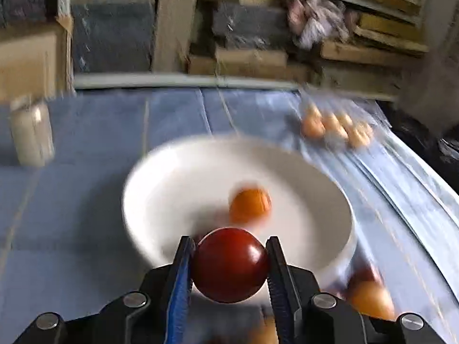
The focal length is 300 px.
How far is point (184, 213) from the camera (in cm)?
33.2
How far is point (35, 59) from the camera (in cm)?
100.3
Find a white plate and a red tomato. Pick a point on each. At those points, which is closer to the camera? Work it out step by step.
White plate: at (179, 191), depth ≈ 35.9 cm
Red tomato: at (230, 262), depth ≈ 10.7 cm
Depths: 10.7 < 35.9
Answer: red tomato
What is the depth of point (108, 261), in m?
0.268
